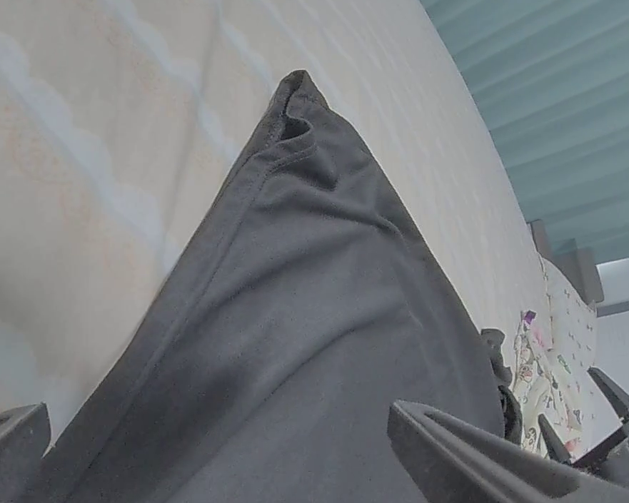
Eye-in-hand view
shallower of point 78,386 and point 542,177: point 78,386
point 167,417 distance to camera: 13 centimetres
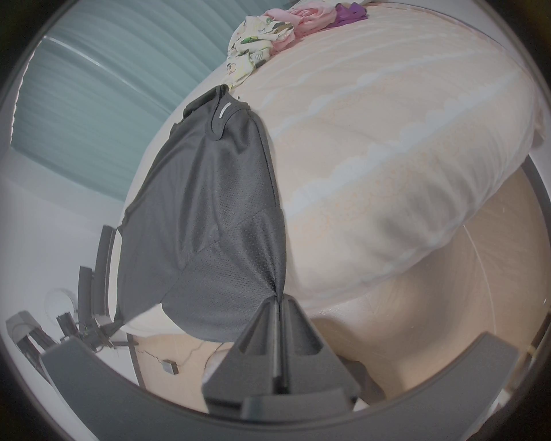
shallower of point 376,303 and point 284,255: point 284,255
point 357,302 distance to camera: 38 centimetres
